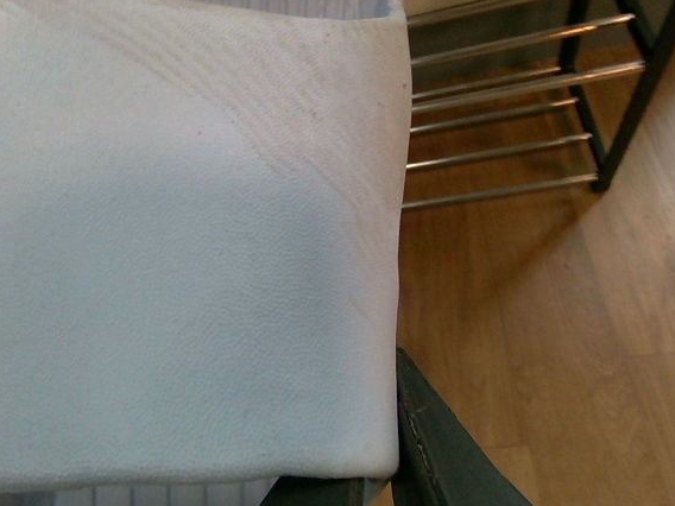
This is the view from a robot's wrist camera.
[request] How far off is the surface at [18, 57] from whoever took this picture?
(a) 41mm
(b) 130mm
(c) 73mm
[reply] c
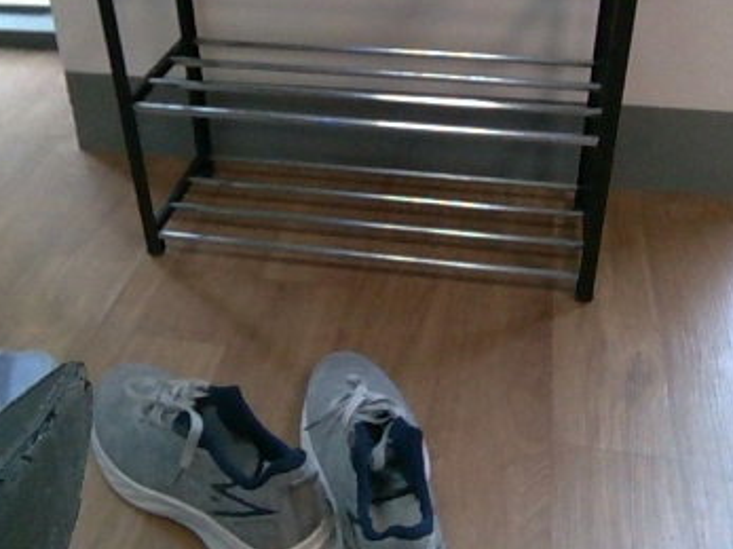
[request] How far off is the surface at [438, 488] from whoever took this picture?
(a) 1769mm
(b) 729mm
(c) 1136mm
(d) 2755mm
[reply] b
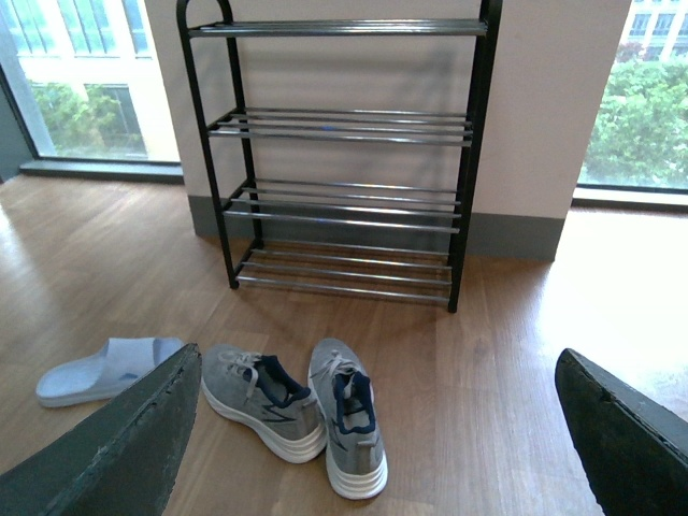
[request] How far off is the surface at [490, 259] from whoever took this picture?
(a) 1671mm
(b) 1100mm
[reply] b
